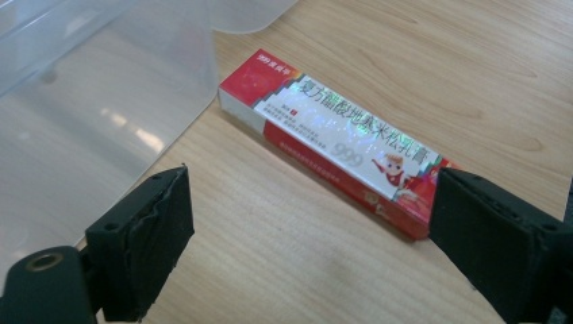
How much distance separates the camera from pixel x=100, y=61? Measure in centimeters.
20.1 centimeters
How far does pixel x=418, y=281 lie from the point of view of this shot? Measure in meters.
0.152 meters
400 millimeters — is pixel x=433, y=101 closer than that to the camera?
yep
